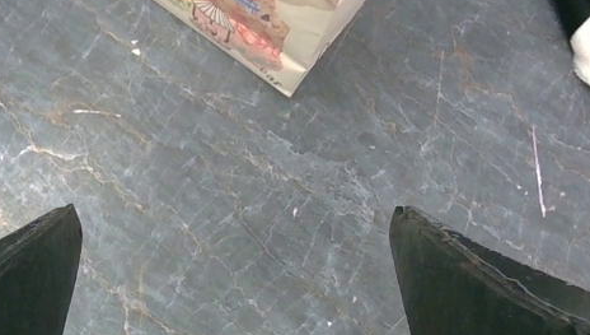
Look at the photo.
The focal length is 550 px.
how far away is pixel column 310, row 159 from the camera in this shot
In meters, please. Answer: 0.401 m
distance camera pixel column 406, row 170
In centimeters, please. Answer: 41.2 cm
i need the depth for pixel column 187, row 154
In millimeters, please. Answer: 385 mm
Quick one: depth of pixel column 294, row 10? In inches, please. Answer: 11.3 in
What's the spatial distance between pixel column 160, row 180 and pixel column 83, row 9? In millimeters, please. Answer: 140 mm
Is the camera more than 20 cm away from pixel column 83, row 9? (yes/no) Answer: yes
